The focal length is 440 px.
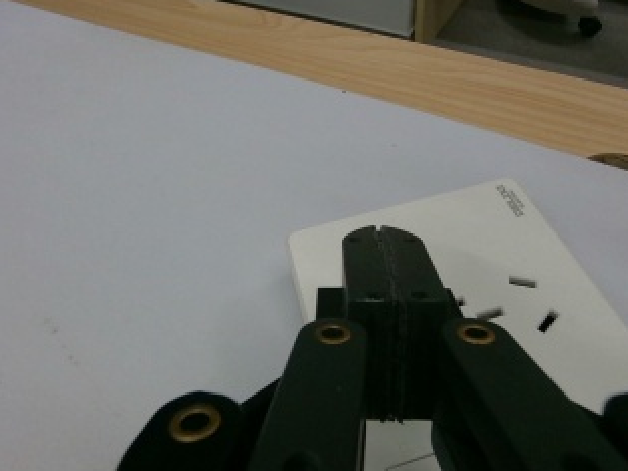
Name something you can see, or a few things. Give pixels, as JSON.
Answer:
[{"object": "power strip", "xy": [528, 337]}]

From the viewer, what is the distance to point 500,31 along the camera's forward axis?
1402mm

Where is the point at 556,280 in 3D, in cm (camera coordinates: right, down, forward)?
(7.2, 1.3, 12.5)

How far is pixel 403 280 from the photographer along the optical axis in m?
0.082

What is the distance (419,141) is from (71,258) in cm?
16.0

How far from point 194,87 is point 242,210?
0.104 meters

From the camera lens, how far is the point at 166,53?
0.926ft

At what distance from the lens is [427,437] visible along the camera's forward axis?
9.8 cm

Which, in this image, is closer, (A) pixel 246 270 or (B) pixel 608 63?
(A) pixel 246 270

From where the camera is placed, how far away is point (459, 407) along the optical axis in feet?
0.210

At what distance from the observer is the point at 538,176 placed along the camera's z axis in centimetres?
18.4

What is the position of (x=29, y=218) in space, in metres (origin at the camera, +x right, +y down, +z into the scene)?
(-0.127, -0.008, 0.203)

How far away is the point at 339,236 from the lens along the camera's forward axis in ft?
0.478

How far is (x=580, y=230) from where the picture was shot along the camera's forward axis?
16.4 cm

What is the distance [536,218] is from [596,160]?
0.361 feet

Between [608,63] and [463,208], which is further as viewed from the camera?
[608,63]

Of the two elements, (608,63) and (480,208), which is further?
(608,63)

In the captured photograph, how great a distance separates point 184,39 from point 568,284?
1.032 feet
